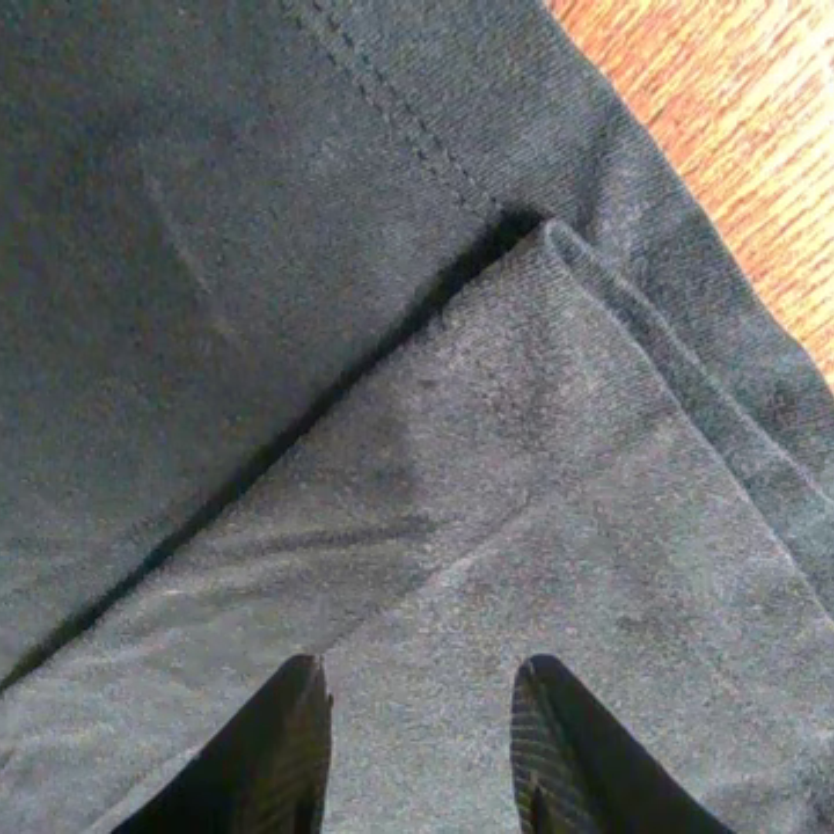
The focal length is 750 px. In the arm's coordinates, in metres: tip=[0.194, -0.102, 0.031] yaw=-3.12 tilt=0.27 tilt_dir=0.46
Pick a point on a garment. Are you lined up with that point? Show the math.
Garment: pixel (244, 350)
Going straight down, the gripper lands at: (477, 503)
Gap right in the image ≈ -0.041 m
Gap up in the image ≈ 0.023 m
Image right, in the arm's axes = (cos(yaw), sin(yaw)) = (cos(-3.12), sin(-3.12)) = (-1.000, -0.022)
Image up, in the arm's axes = (-sin(yaw), cos(yaw)) = (0.022, -1.000)
Move = gap right × image right + gap up × image up = -0.041 × (-1.000, -0.022) + 0.023 × (0.022, -1.000) = (0.042, -0.022) m
New position = tip + move = (0.194, -0.102) + (0.042, -0.022) = (0.236, -0.124) m
Length of the move = √(0.042² + (-0.022)²) = 0.047 m
Lined up (within 0.02 m)? 0.047 ≥ 0.02, so no
